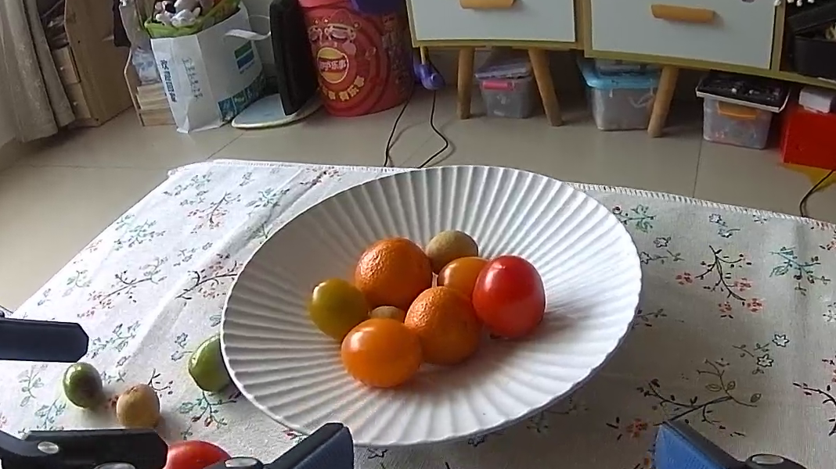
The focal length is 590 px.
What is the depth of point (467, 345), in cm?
26.9
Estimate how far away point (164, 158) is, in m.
1.401
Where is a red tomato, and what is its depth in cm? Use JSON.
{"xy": [506, 298], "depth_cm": 26.0}
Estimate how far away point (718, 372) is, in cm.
27.4
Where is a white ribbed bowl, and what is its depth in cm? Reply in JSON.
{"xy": [284, 366], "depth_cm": 25.6}
